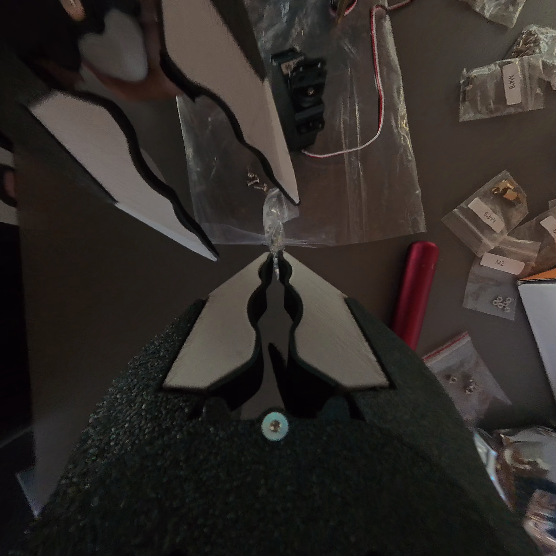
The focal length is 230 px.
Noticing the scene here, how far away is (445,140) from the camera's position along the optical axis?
0.601 feet

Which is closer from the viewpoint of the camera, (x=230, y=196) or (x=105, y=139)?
(x=105, y=139)

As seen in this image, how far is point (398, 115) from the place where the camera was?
183mm

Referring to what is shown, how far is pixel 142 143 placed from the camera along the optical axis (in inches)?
6.98

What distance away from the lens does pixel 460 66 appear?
18.5 cm

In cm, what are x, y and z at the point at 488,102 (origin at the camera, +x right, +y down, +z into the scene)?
(16.5, -13.8, 18.4)

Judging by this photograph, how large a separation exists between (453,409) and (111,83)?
19.8 centimetres

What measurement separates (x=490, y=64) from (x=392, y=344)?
0.819ft

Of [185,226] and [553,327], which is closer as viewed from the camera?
[185,226]

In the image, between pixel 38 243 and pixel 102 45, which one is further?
pixel 38 243

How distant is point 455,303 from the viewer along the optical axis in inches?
7.06

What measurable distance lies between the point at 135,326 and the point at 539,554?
0.661 feet

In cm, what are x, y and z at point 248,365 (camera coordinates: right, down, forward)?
(-0.9, 2.6, 6.9)

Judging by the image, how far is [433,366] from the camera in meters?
0.176

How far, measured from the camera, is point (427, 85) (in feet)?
0.604

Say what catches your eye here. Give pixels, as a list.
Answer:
- small clear plastic bag (274, 221)
- large clear bag (355, 192)

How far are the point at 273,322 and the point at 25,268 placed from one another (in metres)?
0.188

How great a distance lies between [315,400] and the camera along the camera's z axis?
2.84 inches
